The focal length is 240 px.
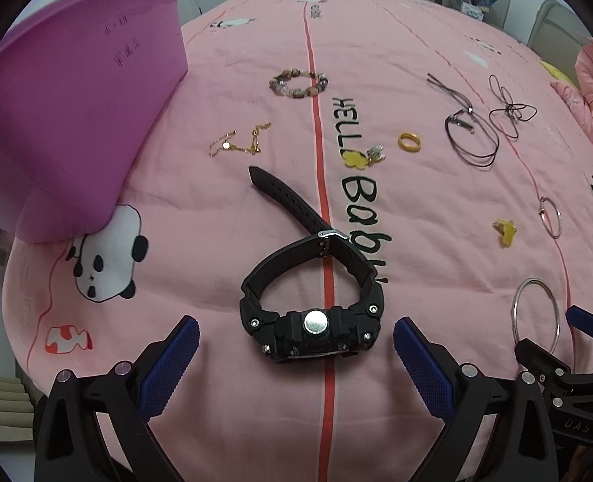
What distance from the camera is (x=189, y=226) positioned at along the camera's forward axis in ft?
0.516

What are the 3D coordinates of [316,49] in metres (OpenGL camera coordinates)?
(0.029, 0.284, -0.274)

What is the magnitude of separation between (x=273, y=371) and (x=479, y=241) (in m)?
0.166

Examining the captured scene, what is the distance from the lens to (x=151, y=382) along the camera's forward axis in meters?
0.062

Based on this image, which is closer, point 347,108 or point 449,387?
point 449,387

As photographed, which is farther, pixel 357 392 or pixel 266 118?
pixel 266 118

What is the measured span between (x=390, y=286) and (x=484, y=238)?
0.302 feet

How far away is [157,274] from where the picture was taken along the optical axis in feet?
0.461

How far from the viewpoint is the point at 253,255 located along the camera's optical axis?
0.145m

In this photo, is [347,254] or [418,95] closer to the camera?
[347,254]

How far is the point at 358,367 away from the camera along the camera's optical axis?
0.375 feet

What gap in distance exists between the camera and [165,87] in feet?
0.709

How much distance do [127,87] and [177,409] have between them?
255mm

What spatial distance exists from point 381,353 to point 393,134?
0.179 metres

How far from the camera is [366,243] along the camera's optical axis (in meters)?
0.148

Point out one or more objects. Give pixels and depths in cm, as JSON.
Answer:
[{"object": "pink quilt", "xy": [434, 231], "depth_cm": 14.8}]

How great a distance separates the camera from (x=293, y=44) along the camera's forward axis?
0.286 m

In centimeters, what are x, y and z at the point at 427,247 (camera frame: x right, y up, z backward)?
(8.6, -0.4, -14.3)
